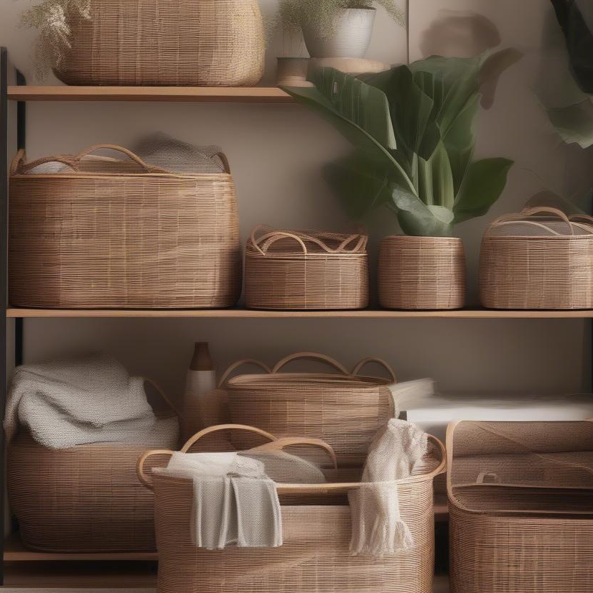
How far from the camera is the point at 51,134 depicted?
2.78 meters

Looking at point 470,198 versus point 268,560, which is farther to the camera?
point 470,198

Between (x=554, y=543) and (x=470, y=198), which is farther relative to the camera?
(x=470, y=198)

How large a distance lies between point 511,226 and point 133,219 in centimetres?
97

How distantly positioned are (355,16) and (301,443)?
3.75 ft

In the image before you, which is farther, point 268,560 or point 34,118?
point 34,118

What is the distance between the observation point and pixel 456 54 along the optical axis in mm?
2724

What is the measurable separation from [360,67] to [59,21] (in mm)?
778

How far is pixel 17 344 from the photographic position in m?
2.77

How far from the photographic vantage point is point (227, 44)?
2.48 m

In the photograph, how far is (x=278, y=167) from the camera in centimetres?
279

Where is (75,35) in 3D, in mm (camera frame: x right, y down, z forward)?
(-564, -664, 2468)

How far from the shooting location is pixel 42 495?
8.20 ft

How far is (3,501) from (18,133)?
1028 mm

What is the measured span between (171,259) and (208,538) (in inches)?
29.0

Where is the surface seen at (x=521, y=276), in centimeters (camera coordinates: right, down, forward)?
(57, -5, 244)

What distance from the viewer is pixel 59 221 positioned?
2.45 meters

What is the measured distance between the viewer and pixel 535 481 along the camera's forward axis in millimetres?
2404

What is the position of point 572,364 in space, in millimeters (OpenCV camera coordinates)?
(812, 200, 2827)

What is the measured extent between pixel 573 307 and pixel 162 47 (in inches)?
48.7

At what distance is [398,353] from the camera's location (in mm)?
2828
